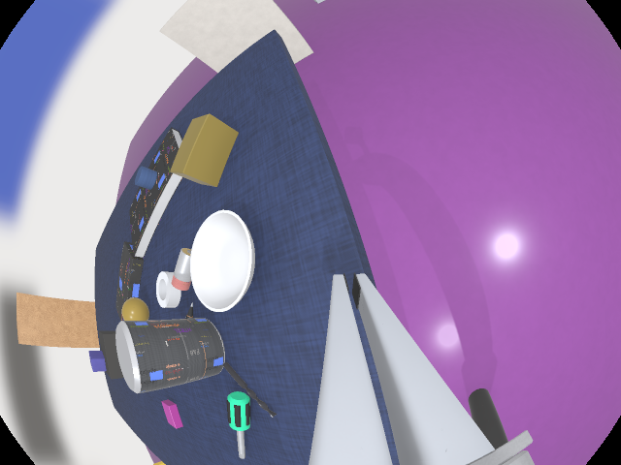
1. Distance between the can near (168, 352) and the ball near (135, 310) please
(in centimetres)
approx. 22.5 cm
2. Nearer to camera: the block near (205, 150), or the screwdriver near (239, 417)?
the screwdriver
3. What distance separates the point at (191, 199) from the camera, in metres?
approx. 0.301 m
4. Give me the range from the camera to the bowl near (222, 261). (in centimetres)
approx. 23.3 cm
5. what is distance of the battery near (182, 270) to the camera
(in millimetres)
approx. 244 mm
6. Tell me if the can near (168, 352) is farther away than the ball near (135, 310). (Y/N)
N
